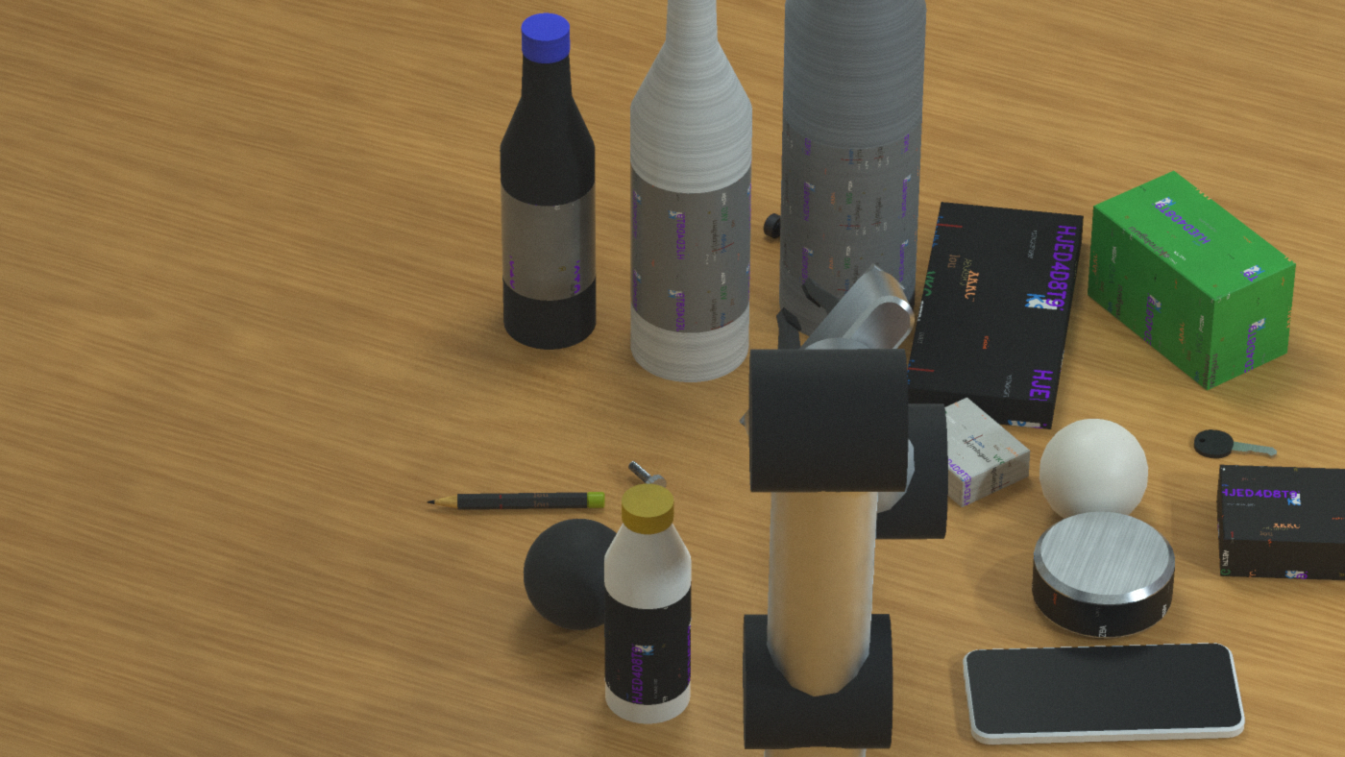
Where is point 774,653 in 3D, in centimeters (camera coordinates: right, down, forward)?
(5.6, 15.1, 284.4)

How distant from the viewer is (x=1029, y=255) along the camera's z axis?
11.049 ft

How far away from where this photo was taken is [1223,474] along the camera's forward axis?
3182 mm

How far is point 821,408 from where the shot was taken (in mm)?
2684

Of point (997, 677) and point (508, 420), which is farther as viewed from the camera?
point (508, 420)

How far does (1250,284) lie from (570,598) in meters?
0.502

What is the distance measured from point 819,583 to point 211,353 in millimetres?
673

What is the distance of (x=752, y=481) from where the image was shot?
2702mm

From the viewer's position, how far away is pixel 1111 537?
3128 millimetres

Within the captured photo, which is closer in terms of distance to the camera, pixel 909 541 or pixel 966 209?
pixel 909 541

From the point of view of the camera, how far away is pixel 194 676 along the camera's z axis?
10.106 ft

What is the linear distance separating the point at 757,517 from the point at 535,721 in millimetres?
229

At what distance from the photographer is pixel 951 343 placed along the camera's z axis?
3.295 metres

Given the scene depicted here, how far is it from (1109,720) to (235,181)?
77.0 centimetres

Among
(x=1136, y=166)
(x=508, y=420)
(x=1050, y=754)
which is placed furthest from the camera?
(x=1136, y=166)

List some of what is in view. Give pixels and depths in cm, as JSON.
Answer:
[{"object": "bottle", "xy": [648, 611], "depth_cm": 299.4}, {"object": "box", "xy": [981, 454], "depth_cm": 320.9}]

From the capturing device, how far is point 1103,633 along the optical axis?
3.101m

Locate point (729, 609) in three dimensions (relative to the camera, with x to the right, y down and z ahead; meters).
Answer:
(0.035, 0.140, 3.129)
